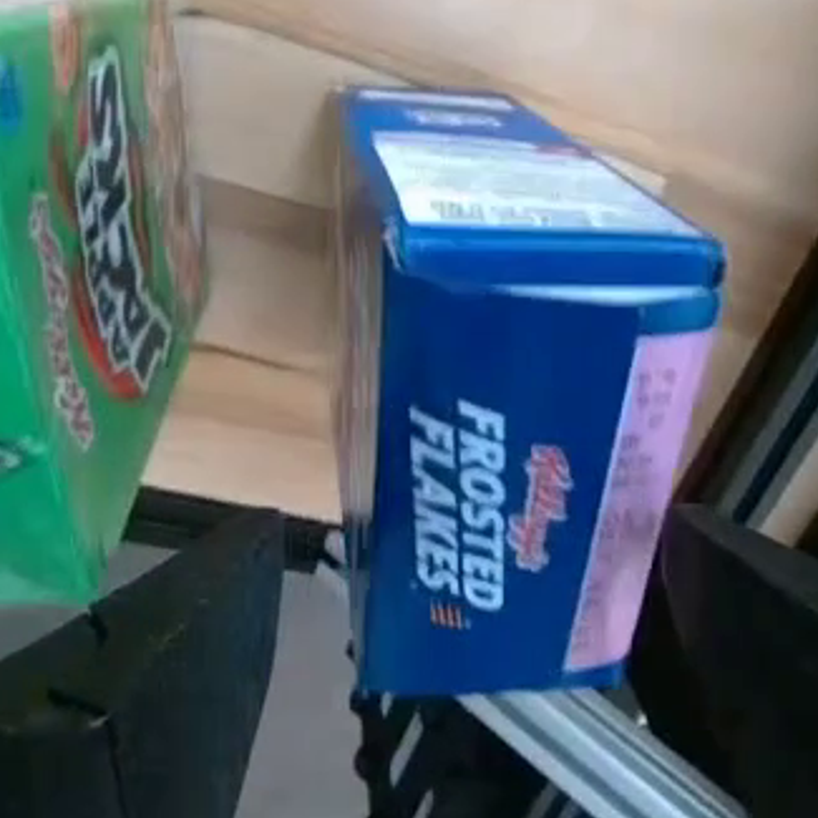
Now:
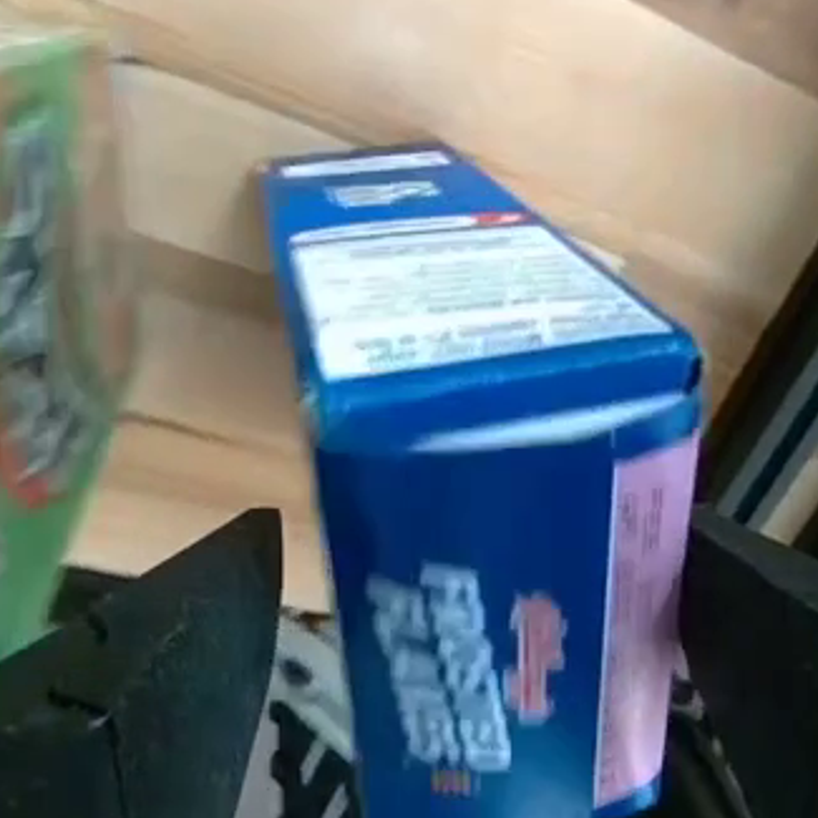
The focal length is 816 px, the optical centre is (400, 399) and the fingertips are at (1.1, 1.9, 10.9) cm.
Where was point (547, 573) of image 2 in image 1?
[563, 427]
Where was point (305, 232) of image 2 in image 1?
[385, 131]
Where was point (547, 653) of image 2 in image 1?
[551, 504]
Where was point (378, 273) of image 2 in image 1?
[452, 164]
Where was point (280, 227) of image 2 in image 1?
[361, 129]
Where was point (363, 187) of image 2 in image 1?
[435, 111]
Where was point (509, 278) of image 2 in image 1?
[566, 184]
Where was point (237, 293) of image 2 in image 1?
[300, 229]
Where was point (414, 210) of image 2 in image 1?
[481, 132]
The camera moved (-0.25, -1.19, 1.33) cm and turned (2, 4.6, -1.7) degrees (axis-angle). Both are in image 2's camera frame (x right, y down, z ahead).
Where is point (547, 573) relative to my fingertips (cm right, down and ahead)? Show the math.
Match in image 1: (563, 427)
Lens distortion: small
Corrected for the turn = (563, 427) rotated by (-2, -4.6, 1.7) degrees = (495, 459)
Disparity in y = 459 - 573 = -114 px
Pixels from centre = 459 - 399 = 60 px
Depth = (focal length * move down - pixels from centre * move ahead) / disparity = (816 * (-1.19) - 60 * 1.33) / (-114) = (-971.04 - 79.8) / (-114) = -1050.84 / (-114) = 9.2 cm
Right of the camera = (x - centre x) * depth / focal length = (547 - 400) * 9.2 / 816 = 1.7 cm
Down from the camera = (y - centre y) * depth / focal length = (573 - 399) * 9.2 / 816 = 2.0 cm
Offset = (right, down, depth) - fingertips = (1.7, 2.0, 9.2) - (1.1, 1.9, 10.9) = (0.6, 0.1, -1.7) cm
If I closed now, would that point be between the fingertips? yes
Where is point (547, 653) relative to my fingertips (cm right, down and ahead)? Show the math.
Match in image 1: (551, 504)
Lens distortion: small
Corrected for the turn = (551, 504) rotated by (-2, -4.6, 1.7) degrees = (481, 535)
Disparity in y = 535 - 653 = -118 px
Pixels from centre = 535 - 399 = 136 px
Depth = (focal length * move down - pixels from centre * move ahead) / disparity = (816 * (-1.19) - 136 * 1.33) / (-118) = (-971.04 - 180.88) / (-118) = -1151.92 / (-118) = 9.8 cm
Right of the camera = (x - centre x) * depth / focal length = (547 - 400) * 9.8 / 816 = 1.8 cm
Down from the camera = (y - centre y) * depth / focal length = (653 - 399) * 9.8 / 816 = 3.1 cm
Offset = (right, down, depth) - fingertips = (1.8, 3.1, 9.8) - (1.1, 1.9, 10.9) = (0.7, 1.2, -1.1) cm
If I closed now, would that point be between the fingertips? yes
